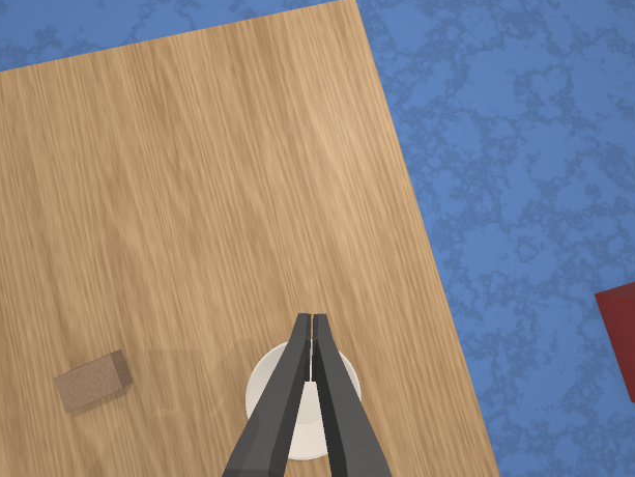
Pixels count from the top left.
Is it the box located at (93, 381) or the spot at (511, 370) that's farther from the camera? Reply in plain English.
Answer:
That would be the spot at (511, 370).
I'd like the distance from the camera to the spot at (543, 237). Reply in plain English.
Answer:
Roughly 122 centimeters.
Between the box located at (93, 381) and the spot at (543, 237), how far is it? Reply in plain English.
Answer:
Just about 151 centimeters.
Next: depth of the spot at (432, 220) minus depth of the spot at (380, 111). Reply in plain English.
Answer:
Approximately 77 centimeters.
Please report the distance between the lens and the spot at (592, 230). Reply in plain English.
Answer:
123 centimeters from the camera.
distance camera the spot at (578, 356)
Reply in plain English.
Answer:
The spot at (578, 356) sits about 118 centimeters away.
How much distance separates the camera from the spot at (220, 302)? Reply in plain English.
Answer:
40 centimeters.
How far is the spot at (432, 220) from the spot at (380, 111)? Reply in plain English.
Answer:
Roughly 87 centimeters in a straight line.
